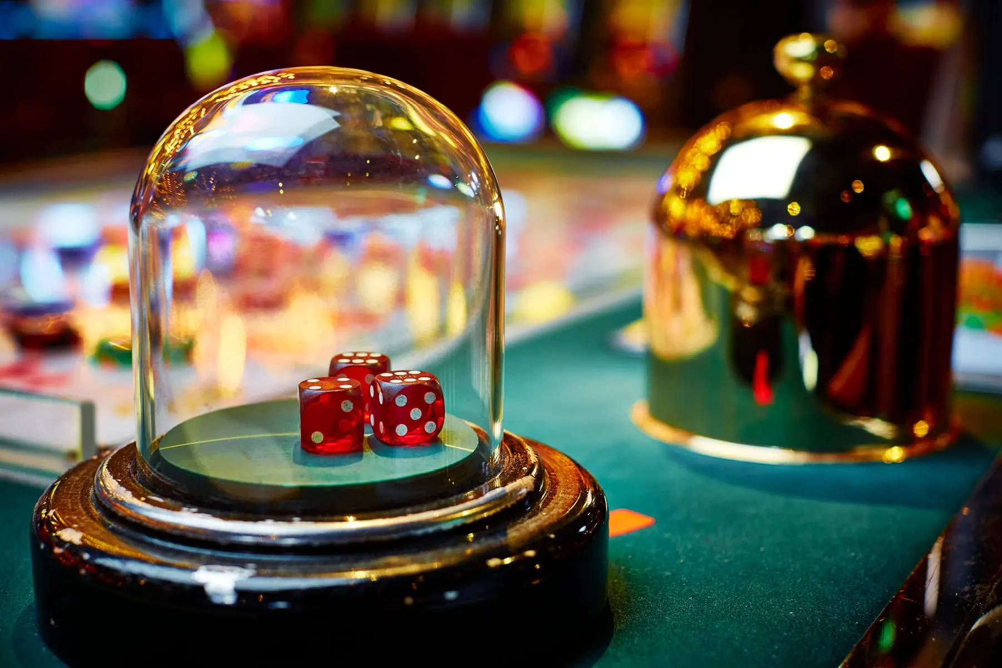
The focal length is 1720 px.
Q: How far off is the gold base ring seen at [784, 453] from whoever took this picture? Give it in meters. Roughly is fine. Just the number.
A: 0.59
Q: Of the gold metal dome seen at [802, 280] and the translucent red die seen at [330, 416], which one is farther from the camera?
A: gold metal dome
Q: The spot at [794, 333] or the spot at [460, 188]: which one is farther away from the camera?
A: spot at [794, 333]
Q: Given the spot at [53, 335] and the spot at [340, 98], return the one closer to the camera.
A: spot at [340, 98]
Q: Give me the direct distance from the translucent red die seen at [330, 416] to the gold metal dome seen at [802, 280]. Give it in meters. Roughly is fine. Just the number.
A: 0.19
